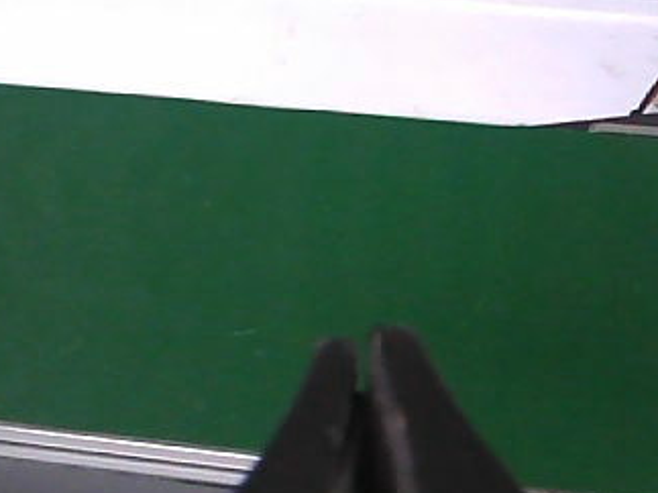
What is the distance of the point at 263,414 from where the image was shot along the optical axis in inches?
12.56

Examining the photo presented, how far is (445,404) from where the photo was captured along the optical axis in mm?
96

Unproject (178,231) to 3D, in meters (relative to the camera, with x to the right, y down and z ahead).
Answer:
(-0.054, -0.006, 0.364)

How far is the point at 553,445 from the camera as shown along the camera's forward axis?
1.010 feet

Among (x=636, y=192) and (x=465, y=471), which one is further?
(x=636, y=192)

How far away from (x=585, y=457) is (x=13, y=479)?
18.4 cm

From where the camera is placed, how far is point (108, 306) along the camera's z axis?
346 mm

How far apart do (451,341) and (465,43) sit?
0.774ft

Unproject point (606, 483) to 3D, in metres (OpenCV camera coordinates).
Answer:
(0.080, 0.068, 0.299)

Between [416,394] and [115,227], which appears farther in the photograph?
[115,227]

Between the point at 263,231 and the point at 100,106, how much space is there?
0.10 meters

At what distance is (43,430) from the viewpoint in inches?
12.63

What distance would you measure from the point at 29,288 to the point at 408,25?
0.27 meters

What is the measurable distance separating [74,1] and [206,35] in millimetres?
83

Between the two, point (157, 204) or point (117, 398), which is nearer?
point (117, 398)

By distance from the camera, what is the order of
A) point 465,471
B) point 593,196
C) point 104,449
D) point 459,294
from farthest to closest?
point 593,196
point 459,294
point 104,449
point 465,471

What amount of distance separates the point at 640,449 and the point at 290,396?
0.351 feet

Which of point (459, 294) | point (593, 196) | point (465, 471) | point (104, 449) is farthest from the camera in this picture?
point (593, 196)

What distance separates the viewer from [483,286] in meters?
0.34

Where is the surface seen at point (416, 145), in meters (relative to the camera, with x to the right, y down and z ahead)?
(0.034, -0.039, 0.385)

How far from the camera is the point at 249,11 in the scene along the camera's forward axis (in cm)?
54.3

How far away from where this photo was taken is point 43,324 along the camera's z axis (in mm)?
342

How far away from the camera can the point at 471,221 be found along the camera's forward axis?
14.23 inches
